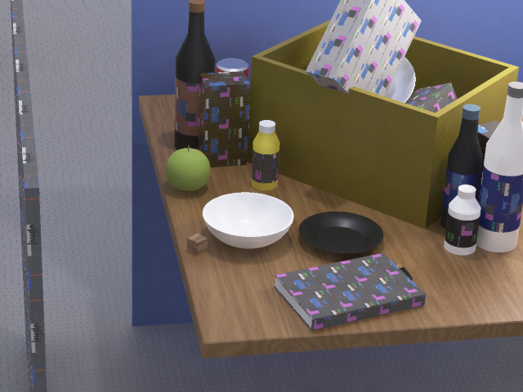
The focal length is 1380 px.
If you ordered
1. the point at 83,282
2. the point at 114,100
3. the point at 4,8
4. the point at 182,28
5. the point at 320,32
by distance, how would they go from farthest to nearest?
the point at 4,8 > the point at 114,100 > the point at 83,282 > the point at 182,28 > the point at 320,32

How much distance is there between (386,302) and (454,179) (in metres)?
0.322

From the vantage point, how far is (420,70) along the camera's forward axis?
106.02 inches

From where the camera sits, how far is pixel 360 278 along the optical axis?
7.414 ft

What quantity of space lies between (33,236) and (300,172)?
75.3 centimetres

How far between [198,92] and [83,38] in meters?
2.274

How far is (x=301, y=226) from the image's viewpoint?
7.922 ft

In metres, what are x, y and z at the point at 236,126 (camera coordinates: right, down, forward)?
(-0.047, -0.132, 2.607)

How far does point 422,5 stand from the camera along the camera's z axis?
298.5 cm

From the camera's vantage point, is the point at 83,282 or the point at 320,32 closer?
the point at 320,32

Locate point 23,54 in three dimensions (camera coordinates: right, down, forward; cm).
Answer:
(-40.6, -24.2, 234.6)

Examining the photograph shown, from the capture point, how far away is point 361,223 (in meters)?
2.444

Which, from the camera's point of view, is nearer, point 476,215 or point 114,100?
point 476,215

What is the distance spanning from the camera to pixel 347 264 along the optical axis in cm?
230.0

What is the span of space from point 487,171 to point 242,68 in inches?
24.82

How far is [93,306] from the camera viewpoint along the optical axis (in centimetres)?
331.0

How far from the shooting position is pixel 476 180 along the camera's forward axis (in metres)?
2.413
